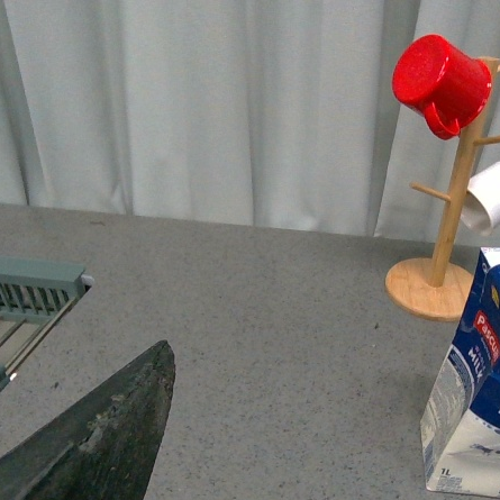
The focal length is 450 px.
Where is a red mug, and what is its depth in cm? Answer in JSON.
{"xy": [445, 84], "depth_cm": 40.5}
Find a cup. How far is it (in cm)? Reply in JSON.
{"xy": [498, 190], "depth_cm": 52.0}
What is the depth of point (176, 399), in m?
0.433
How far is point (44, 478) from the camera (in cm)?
6.1
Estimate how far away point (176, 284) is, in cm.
58.8
